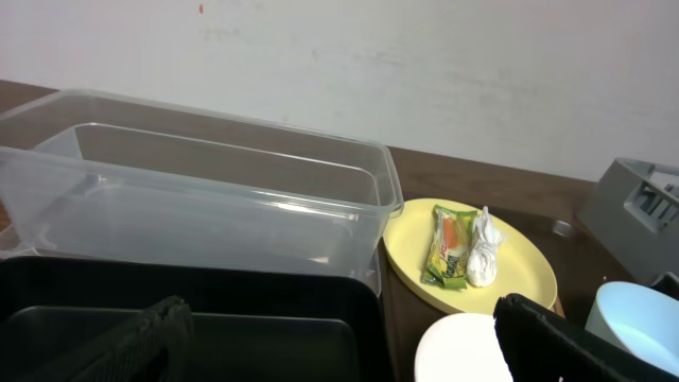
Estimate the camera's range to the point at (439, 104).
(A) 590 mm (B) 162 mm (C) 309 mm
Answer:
(A)
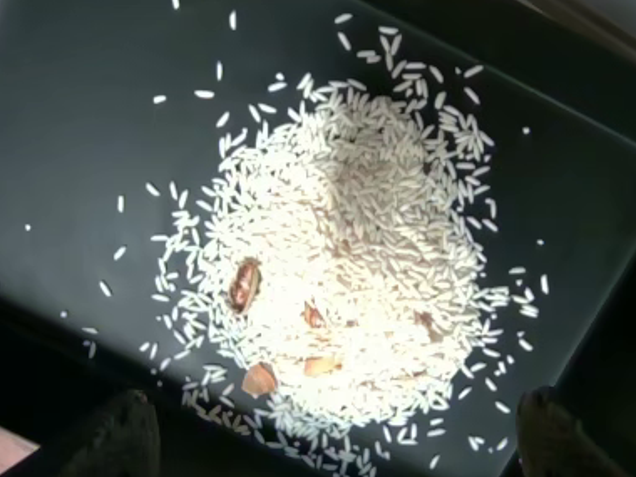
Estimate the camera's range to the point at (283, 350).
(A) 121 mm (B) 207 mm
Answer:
(B)
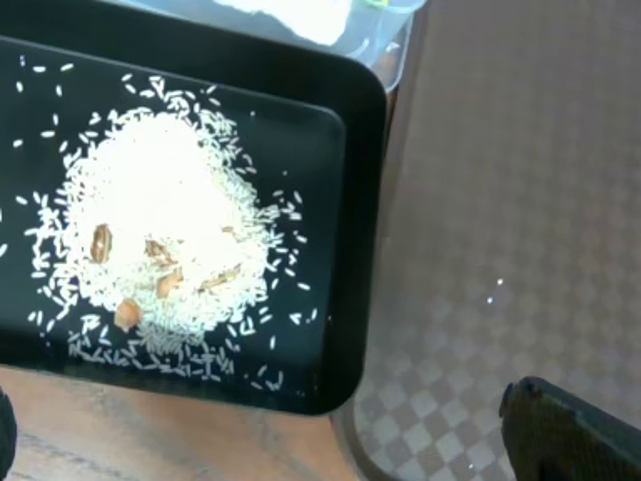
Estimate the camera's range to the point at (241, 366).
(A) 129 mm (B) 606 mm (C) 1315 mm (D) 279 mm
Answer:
(D)
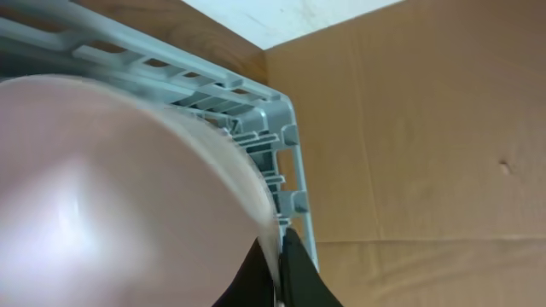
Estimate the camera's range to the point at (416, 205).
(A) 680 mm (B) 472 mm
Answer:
(B)
